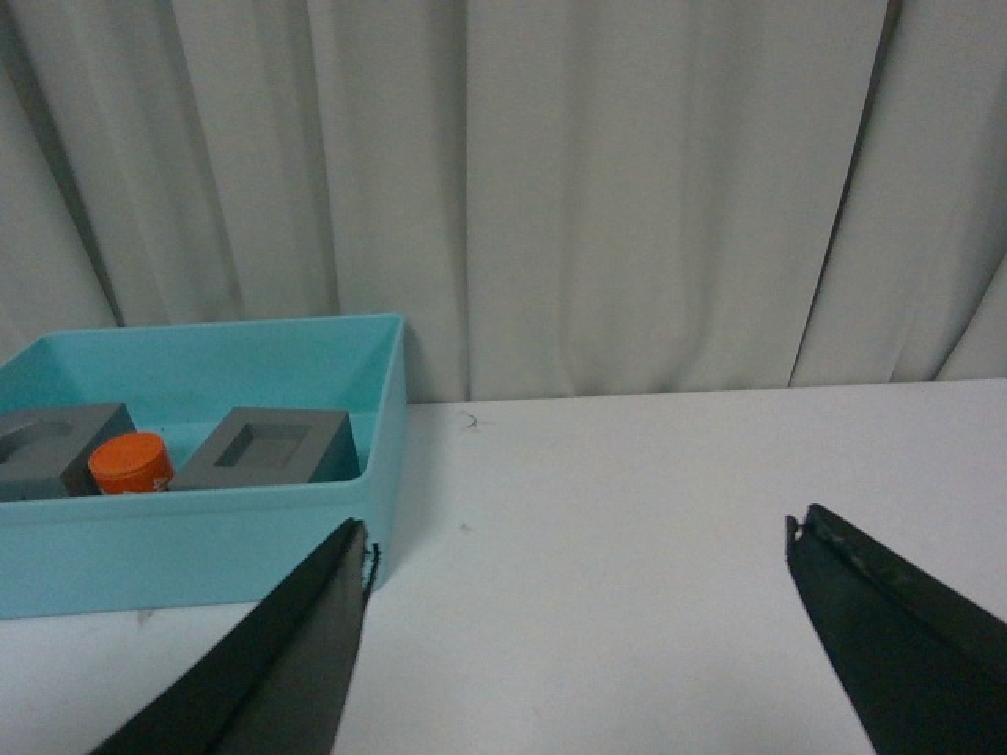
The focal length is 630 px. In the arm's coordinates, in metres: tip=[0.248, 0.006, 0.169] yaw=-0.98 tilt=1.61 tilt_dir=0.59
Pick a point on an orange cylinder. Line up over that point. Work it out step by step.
Orange cylinder: at (131, 463)
Where the gripper would land: below the picture
Error right in the picture ≈ -0.262 m
Error up in the picture ≈ 0.261 m
Picture right, in the arm's axes = (cos(yaw), sin(yaw)) = (cos(-0.98), sin(-0.98)) = (0.557, -0.830)
Picture up, in the arm's axes = (-sin(yaw), cos(yaw)) = (0.830, 0.557)
Move = error right × picture right + error up × picture up = -0.262 × (0.557, -0.830) + 0.261 × (0.830, 0.557) = (0.071, 0.363) m
Target = tip + move = (0.248, 0.006) + (0.071, 0.363) = (0.319, 0.369) m
Length of the move = √(0.071² + 0.363²) = 0.370 m
Lined up already (within 0.02 m)? 0.370 ≥ 0.02, so no
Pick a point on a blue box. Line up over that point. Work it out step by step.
Blue box: at (186, 546)
Where the gripper would land: below the picture
Error right in the picture ≈ -0.206 m
Error up in the picture ≈ 0.207 m
Picture right, in the arm's axes = (cos(yaw), sin(yaw)) = (cos(-0.98), sin(-0.98)) = (0.557, -0.830)
Picture up, in the arm's axes = (-sin(yaw), cos(yaw)) = (0.830, 0.557)
Move = error right × picture right + error up × picture up = -0.206 × (0.557, -0.830) + 0.207 × (0.830, 0.557) = (0.057, 0.286) m
Target = tip + move = (0.248, 0.006) + (0.057, 0.286) = (0.305, 0.292) m
Length of the move = √(0.057² + 0.286²) = 0.292 m
Lined up already (within 0.02 m)? 0.292 ≥ 0.02, so no
